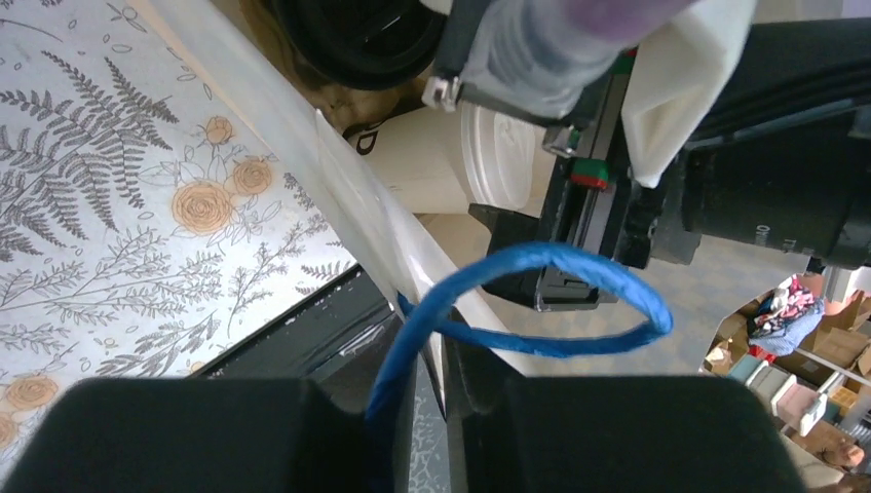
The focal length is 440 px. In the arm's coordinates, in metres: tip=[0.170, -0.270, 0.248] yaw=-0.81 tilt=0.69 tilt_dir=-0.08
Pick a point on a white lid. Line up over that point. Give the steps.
White lid: pixel (497, 136)
Going straight down, the gripper lands at: (267, 162)
Gap right in the picture ~ 0.107 m
Gap up in the picture ~ 0.031 m
Picture right, in the arm's axes = (cos(yaw), sin(yaw)) = (cos(-0.81), sin(-0.81)) = (0.689, -0.724)
Picture up, in the arm's axes = (-sin(yaw), cos(yaw)) = (0.724, 0.689)
Move = gap right * picture right + gap up * picture up = 0.107 * (0.689, -0.724) + 0.031 * (0.724, 0.689) = (0.096, -0.056) m
New position = tip + move = (0.170, -0.270) + (0.096, -0.056) = (0.266, -0.326) m
Distance to move = sqrt(0.096**2 + (-0.056)**2) = 0.111 m
Lined up before moving (within 0.02 m)? 0.111 >= 0.02, so no
